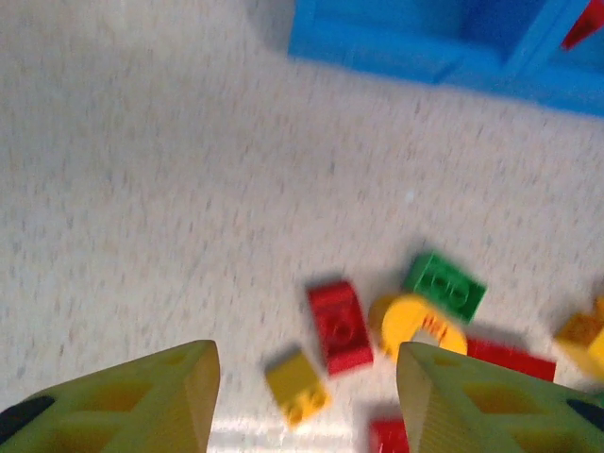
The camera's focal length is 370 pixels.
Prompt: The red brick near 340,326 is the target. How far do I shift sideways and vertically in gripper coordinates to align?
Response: 2.2 cm to the right / 9.8 cm down

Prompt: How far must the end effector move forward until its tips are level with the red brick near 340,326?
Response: 12.1 cm

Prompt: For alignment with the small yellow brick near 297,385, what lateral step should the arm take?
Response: 0.6 cm to the left

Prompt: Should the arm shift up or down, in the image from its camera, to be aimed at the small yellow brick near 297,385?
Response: down

